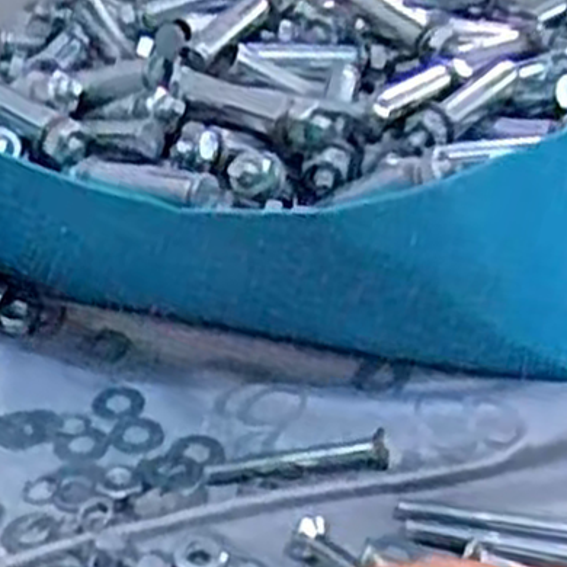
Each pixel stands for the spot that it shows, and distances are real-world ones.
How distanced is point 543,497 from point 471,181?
93 millimetres

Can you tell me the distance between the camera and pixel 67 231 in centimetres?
36.9

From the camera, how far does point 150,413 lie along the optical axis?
36.9cm

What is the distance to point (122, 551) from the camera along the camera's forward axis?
0.309 m

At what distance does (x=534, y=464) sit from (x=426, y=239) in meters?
0.073

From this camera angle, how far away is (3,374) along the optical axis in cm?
38.0

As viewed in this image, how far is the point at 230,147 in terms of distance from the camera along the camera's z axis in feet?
1.128

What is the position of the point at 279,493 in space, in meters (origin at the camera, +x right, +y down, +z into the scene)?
(-0.001, 0.059, 0.330)

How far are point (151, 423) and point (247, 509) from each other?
53 mm

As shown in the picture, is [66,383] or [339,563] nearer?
[339,563]

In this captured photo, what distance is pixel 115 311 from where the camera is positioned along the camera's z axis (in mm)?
407

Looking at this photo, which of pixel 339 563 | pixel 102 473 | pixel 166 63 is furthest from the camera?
pixel 166 63

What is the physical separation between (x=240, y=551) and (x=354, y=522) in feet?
0.112

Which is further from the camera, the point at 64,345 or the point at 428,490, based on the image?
the point at 64,345

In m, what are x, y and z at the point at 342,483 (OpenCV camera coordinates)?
(0.017, 0.057, 0.334)

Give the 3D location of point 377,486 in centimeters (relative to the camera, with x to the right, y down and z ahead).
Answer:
(2.7, 5.8, 33.5)

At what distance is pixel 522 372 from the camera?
372 millimetres

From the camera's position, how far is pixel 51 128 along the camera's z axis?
34.5 cm

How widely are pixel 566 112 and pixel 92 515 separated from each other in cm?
18.9

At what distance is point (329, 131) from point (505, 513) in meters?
0.121

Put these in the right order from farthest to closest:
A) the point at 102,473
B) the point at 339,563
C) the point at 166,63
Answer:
the point at 166,63, the point at 102,473, the point at 339,563

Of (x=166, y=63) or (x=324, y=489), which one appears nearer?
(x=324, y=489)

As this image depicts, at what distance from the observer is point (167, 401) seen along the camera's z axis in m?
0.373
